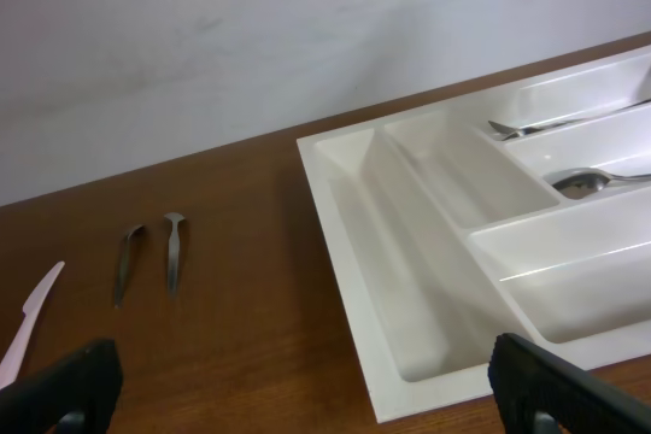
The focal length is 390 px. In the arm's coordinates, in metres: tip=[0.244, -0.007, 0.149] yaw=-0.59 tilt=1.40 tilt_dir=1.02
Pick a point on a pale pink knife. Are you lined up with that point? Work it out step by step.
Pale pink knife: pixel (6, 374)
Spot straight below the gripper: below the image
Gap right in the image ~ -0.297 m
Gap up in the image ~ 0.129 m
Image right, in the arm's axes = (cos(yaw), sin(yaw)) = (cos(-0.59), sin(-0.59)) = (0.831, -0.556)
Image up, in the arm's axes = (-sin(yaw), cos(yaw)) = (0.556, 0.831)
Move = gap right * image right + gap up * image up = -0.297 * (0.831, -0.556) + 0.129 * (0.556, 0.831) = (-0.175, 0.272) m
New position = tip + move = (0.244, -0.007) + (-0.175, 0.272) = (0.069, 0.265) m
Length of the move = sqrt((-0.175)**2 + 0.272**2) = 0.323 m
Lined up (within 0.02 m)? 0.323 >= 0.02, so no
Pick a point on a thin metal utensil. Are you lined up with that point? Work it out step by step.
Thin metal utensil: pixel (136, 229)
Spot straight below the gripper: below the image
Gap right in the image ~ -0.243 m
Gap up in the image ~ 0.309 m
Image right, in the arm's axes = (cos(yaw), sin(yaw)) = (cos(-0.59), sin(-0.59)) = (0.831, -0.556)
Image up, in the arm's axes = (-sin(yaw), cos(yaw)) = (0.556, 0.831)
Move = gap right * image right + gap up * image up = -0.243 * (0.831, -0.556) + 0.309 * (0.556, 0.831) = (-0.030, 0.392) m
New position = tip + move = (0.244, -0.007) + (-0.030, 0.392) = (0.214, 0.385) m
Length of the move = sqrt((-0.030)**2 + 0.392**2) = 0.393 m
Lined up (within 0.02 m)? 0.393 >= 0.02, so no
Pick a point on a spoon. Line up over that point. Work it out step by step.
Spoon: pixel (570, 181)
Spot straight below the gripper: below the image
Gap right in the image ~ 0.211 m
Gap up in the image ~ 0.249 m
Image right, in the arm's axes = (cos(yaw), sin(yaw)) = (cos(-0.59), sin(-0.59)) = (0.831, -0.556)
Image up, in the arm's axes = (-sin(yaw), cos(yaw)) = (0.556, 0.831)
Move = gap right * image right + gap up * image up = 0.211 * (0.831, -0.556) + 0.249 * (0.556, 0.831) = (0.314, 0.090) m
New position = tip + move = (0.244, -0.007) + (0.314, 0.090) = (0.558, 0.083) m
Length of the move = sqrt(0.314**2 + 0.090**2) = 0.327 m
Lined up before moving (within 0.02 m)? 0.327 >= 0.02, so no
